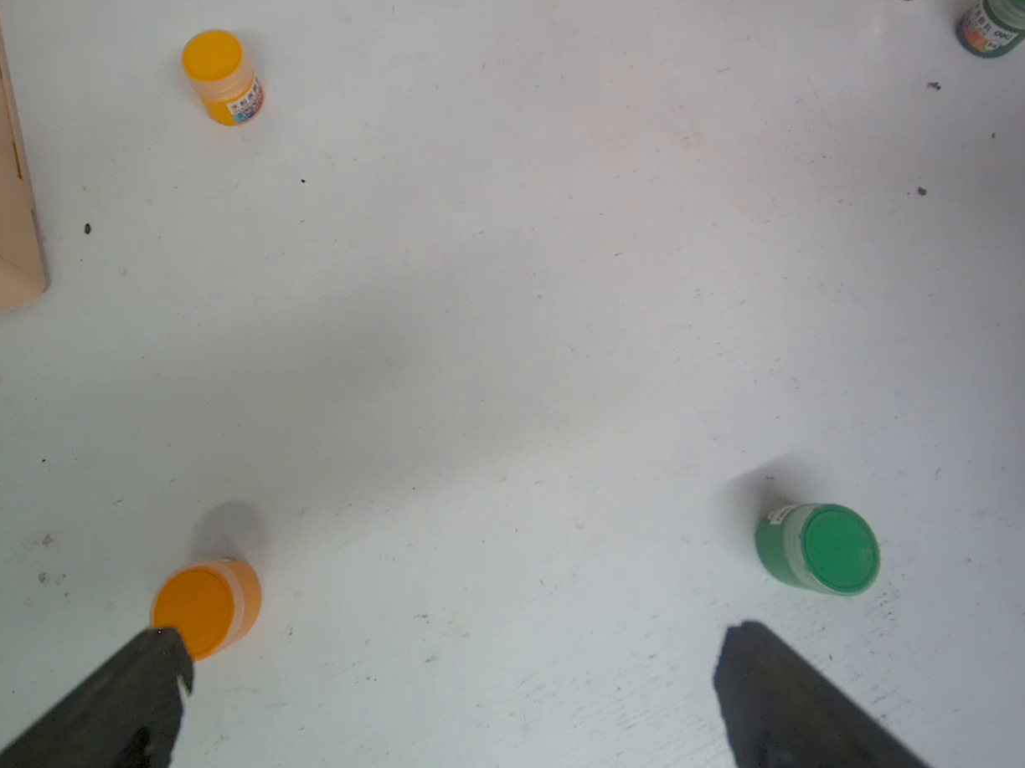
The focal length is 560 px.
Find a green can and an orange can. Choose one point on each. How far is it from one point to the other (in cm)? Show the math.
Green can: at (823, 546), depth: about 22.7 cm
Orange can: at (212, 609), depth: about 21.7 cm
Gap across the image: about 24.3 cm
Depth gap = 22.7 - 21.7 = 1.0 cm
Total distance = sqrt(gap across the image^2 + depth gap^2) = sqrt(24.3^2 + 1.0^2) = 24.3 cm
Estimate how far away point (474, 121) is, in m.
0.324
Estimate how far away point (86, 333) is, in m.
0.284
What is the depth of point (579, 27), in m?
0.344
